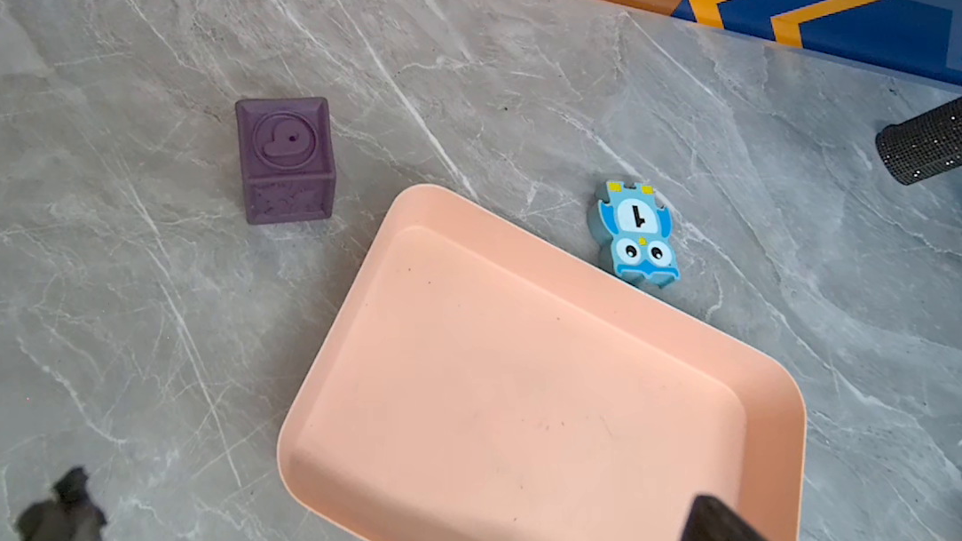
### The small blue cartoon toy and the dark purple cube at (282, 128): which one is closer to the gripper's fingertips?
the dark purple cube

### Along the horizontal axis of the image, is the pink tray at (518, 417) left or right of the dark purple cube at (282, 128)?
right

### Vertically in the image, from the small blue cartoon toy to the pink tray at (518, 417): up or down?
down

